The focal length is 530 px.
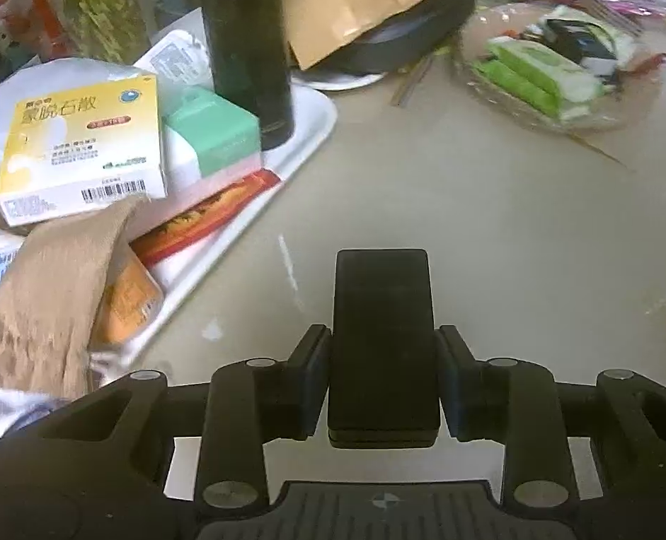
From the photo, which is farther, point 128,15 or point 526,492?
point 128,15

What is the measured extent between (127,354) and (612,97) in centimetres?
48.7

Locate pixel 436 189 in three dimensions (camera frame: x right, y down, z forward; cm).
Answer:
(8.0, -6.2, 39.9)

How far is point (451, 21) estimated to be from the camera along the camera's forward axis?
492 millimetres

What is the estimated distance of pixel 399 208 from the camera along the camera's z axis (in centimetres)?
39.0

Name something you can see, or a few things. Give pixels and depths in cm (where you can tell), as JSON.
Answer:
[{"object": "flat black rectangular block", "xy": [380, 333]}, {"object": "pale tabletop", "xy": [531, 228], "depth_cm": 36.7}]

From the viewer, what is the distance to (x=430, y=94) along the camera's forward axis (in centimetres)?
48.7

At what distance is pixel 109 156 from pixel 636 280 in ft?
1.181

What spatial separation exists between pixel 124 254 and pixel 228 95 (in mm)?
172

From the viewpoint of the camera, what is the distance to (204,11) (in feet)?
1.151

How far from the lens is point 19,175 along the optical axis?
0.931 ft

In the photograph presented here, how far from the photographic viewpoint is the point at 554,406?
8.1cm

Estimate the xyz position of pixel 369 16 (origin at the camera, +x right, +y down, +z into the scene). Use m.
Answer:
(0.028, -0.217, 0.414)

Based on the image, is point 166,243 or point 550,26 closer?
point 166,243

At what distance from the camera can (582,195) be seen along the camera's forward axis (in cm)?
38.3

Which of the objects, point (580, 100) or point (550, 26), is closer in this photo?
point (580, 100)

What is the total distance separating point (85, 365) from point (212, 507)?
0.744ft

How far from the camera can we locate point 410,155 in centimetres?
43.0
